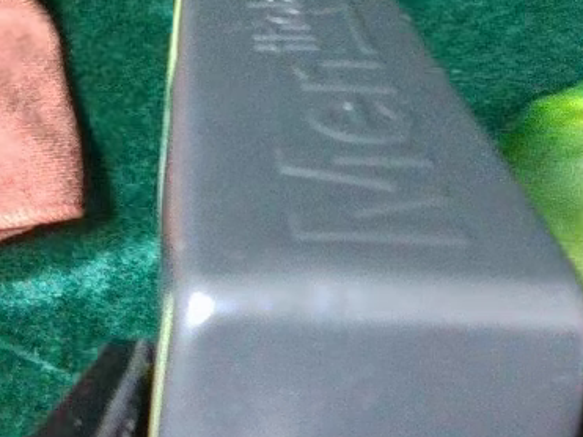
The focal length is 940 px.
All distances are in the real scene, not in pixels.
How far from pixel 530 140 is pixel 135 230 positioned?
143 millimetres

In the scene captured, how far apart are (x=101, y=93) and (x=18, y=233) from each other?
6.2cm

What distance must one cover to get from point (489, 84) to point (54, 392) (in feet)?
0.638

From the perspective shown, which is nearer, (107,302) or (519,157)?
(519,157)

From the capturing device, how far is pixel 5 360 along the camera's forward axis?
1.175 ft

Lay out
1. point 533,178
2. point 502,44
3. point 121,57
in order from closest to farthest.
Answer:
point 533,178, point 502,44, point 121,57

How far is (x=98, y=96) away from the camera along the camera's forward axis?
32.0 centimetres

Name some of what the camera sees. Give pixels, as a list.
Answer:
- bottle (335, 238)

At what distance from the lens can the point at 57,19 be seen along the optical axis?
31.4 centimetres

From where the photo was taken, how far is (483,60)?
293 mm

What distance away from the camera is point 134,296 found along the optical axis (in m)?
0.340

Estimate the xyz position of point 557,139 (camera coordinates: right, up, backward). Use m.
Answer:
(0.070, 0.021, -0.250)

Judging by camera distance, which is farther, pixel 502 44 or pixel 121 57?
pixel 121 57

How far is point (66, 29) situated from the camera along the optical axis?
1.033ft

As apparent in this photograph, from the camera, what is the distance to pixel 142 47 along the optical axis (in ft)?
1.023

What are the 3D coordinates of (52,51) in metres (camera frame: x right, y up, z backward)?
(-0.079, 0.056, -0.312)

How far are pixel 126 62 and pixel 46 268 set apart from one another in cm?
8.3

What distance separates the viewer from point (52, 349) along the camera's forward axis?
1.157ft
